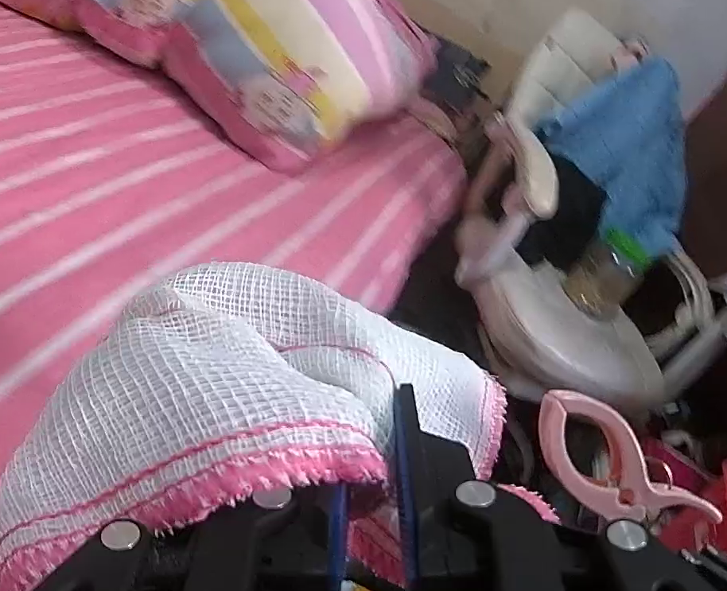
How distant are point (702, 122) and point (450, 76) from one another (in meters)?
0.958

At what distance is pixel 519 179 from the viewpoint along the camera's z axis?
2.638ft

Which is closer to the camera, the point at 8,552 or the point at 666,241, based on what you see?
the point at 8,552

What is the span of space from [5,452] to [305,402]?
0.273 meters

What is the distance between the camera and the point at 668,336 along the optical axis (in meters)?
1.021

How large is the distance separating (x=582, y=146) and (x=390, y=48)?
602 mm

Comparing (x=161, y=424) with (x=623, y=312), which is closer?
(x=161, y=424)

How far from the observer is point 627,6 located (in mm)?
1355

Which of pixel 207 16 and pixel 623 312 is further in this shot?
pixel 623 312

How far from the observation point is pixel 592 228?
3.481ft

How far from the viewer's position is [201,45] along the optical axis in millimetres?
639

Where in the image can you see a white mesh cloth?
(233, 397)

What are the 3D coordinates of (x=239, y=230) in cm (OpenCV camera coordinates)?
(-14.4, -7.5, 54.9)

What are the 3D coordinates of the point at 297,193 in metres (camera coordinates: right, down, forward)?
(-0.095, -0.146, 0.688)

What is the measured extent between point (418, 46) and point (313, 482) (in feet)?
4.324

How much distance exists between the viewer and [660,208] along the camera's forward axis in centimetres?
119.0

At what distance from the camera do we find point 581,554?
0.227ft

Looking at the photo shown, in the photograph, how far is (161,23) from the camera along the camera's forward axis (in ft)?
2.034
